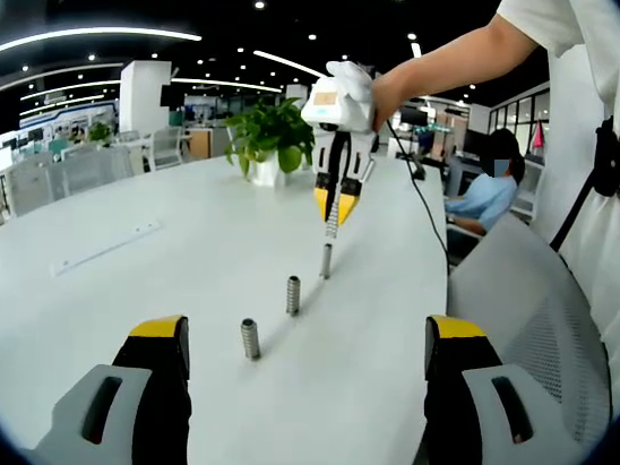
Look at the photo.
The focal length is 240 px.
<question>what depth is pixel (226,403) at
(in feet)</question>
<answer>0.6 ft.</answer>
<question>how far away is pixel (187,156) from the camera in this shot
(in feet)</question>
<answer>10.0 ft.</answer>
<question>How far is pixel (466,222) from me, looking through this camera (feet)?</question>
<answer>3.2 ft.</answer>
